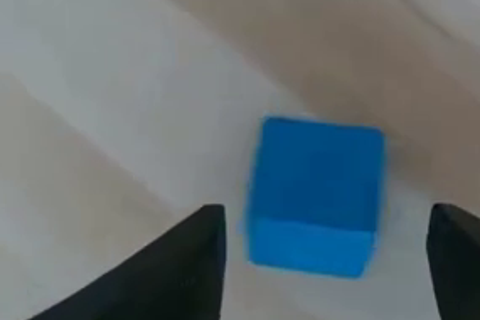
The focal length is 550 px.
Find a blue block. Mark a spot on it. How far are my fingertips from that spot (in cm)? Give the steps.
Where the fingertips would meet: at (329, 230), depth ≈ 10.9 cm
Blue block: at (320, 159), depth ≈ 13.5 cm
Ahead = object depth - fingertip depth = 13.5 - 10.9 = 2.6 cm
Right of the fingertips ≈ 0.0 cm
Down from the fingertips ≈ -1.3 cm
Straight-line distance = √(ahead² + right² + down²) = √(2.6² + 0.0² + (-1.3)²) = 2.9 cm
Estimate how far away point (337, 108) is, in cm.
14.0
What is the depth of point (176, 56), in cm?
14.3
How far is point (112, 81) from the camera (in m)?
0.15
